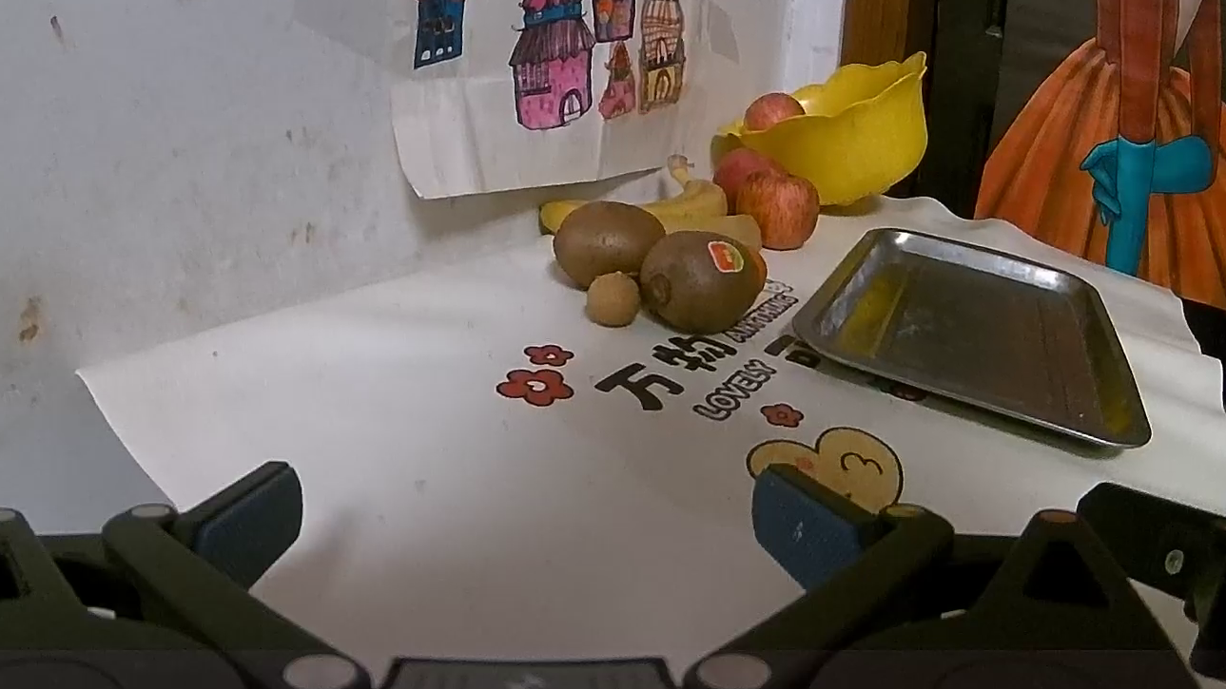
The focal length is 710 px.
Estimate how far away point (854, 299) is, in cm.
42.3
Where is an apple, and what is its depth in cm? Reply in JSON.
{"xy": [783, 202], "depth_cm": 48.9}
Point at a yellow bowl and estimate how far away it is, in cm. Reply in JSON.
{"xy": [862, 134], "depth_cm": 55.2}
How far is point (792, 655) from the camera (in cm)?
6.1
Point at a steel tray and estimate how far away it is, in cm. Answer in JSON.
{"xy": [951, 318], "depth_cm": 40.1}
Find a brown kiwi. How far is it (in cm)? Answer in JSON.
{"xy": [698, 279], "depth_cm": 34.4}
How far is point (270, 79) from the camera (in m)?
0.31
